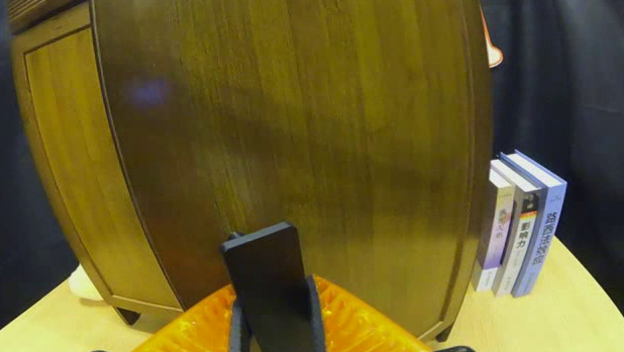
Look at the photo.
Operator: Which is at less depth: point column 262, row 59 or point column 486, row 84?
Robot: point column 262, row 59
Operator: What's the depth to point column 76, row 295, in cm? No need to be exact. Digits only.
Robot: 54
Operator: Estimate the distance between the camera and point column 273, row 137. In cm, please. No need to be exact. Digits only.
Robot: 13
Operator: Please determine how far apart point column 76, row 295 and point column 298, row 3 are. In cm, please. No need to be exact. Digits only.
Robot: 77
